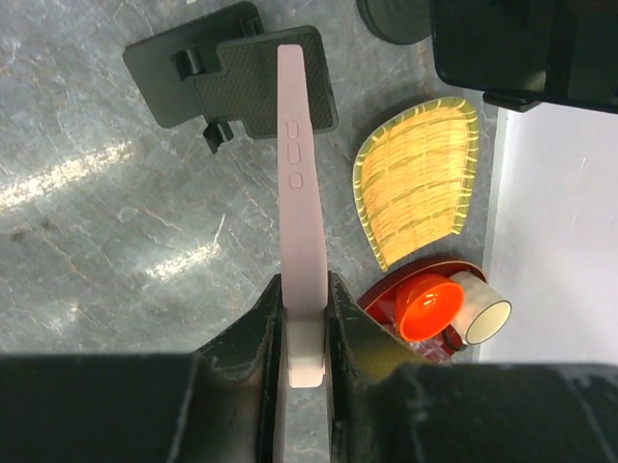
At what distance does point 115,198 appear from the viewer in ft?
1.22

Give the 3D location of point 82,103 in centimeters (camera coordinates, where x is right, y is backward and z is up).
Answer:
(-18.1, -32.2, 10.2)

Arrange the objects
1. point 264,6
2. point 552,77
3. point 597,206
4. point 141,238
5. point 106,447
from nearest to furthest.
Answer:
point 106,447
point 552,77
point 264,6
point 141,238
point 597,206

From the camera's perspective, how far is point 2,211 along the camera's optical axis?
0.34 meters

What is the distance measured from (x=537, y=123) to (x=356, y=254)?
0.28 m

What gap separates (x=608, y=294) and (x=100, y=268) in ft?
2.01

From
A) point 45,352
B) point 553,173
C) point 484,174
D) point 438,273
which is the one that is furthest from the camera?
point 438,273

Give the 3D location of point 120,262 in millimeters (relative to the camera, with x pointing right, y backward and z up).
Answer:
(-190, -410, -31)

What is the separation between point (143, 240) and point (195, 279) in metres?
0.08

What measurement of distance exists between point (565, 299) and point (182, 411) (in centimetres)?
69.0

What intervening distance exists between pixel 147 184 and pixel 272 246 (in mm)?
160

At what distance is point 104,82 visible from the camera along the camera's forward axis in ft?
1.05

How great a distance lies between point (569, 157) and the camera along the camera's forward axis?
490mm

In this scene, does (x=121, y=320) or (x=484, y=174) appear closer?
(x=121, y=320)

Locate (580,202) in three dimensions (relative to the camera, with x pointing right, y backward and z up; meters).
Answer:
(0.341, -0.503, 0.036)

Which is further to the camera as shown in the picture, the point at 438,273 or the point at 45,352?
the point at 438,273

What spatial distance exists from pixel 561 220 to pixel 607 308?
5.16 inches

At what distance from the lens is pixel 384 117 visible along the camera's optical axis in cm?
44.8

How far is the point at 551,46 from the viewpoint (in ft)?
0.73

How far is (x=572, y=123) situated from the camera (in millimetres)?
466

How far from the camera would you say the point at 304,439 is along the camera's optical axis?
2.493 feet

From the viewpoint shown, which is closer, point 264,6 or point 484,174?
point 264,6

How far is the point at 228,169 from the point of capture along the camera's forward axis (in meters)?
0.40
